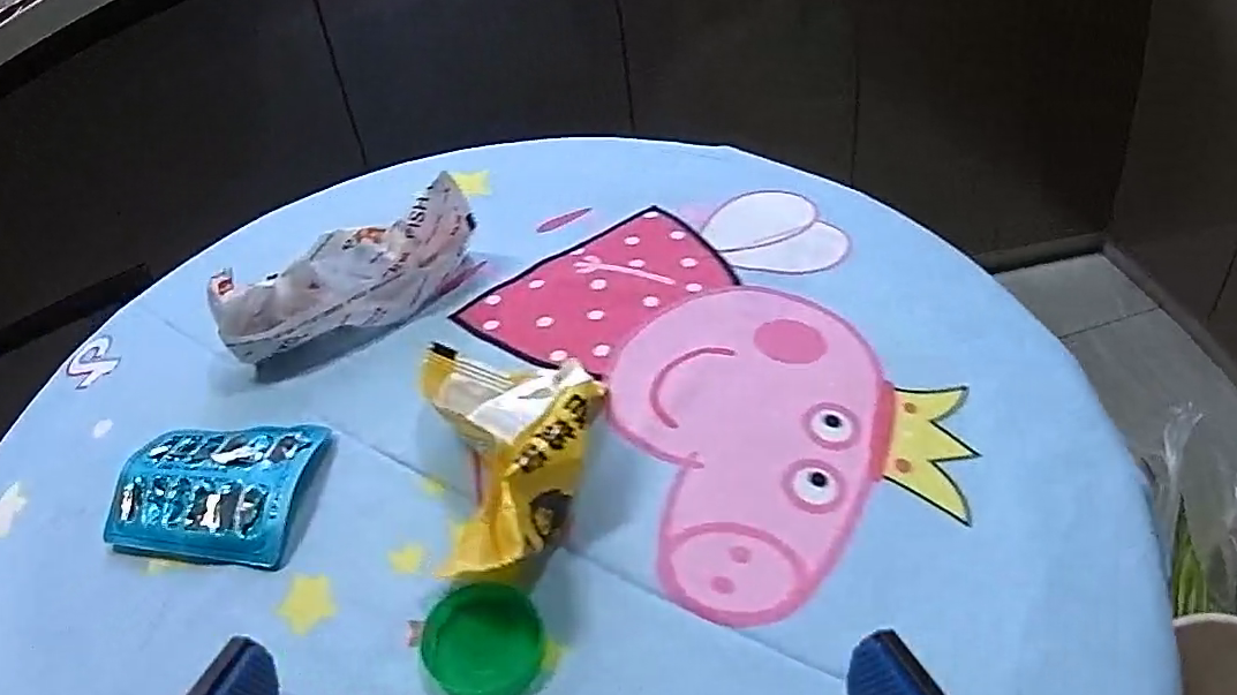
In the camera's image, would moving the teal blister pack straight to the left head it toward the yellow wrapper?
No
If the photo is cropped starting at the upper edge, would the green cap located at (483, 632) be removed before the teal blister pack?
No
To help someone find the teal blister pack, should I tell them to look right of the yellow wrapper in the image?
No
